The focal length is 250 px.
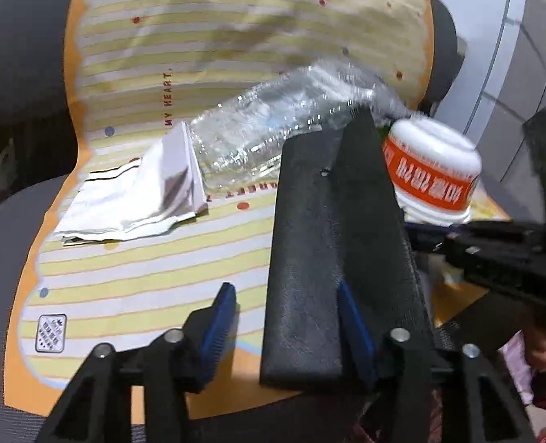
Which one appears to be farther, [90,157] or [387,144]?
[90,157]

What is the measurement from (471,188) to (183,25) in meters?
0.375

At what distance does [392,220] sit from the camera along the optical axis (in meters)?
0.120

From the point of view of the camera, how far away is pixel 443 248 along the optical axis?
133mm

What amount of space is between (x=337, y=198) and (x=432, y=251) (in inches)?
2.98

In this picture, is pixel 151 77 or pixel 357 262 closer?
pixel 357 262

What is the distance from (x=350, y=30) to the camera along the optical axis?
272mm

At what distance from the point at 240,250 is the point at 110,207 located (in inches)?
5.09

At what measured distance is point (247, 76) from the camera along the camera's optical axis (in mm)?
289

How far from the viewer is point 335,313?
4.23 inches

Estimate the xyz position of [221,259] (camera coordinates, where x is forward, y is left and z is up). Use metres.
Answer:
(0.163, 0.034, -0.025)

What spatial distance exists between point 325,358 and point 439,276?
12.5cm

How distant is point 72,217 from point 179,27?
24.2 cm

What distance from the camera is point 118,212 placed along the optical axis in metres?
0.183

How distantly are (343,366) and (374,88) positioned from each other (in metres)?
0.274

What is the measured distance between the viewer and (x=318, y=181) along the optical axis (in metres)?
0.160

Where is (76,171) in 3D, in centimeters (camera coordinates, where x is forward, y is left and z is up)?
(24.5, 25.4, 6.5)

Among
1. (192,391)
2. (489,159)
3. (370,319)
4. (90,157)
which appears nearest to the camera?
(192,391)

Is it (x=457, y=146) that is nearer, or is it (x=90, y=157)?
(x=457, y=146)

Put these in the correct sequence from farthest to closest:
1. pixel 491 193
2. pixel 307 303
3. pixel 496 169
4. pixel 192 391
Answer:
pixel 496 169
pixel 491 193
pixel 307 303
pixel 192 391

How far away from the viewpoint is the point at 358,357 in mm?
74

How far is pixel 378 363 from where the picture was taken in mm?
62

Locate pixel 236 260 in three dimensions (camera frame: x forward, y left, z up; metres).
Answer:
(0.163, 0.024, -0.026)
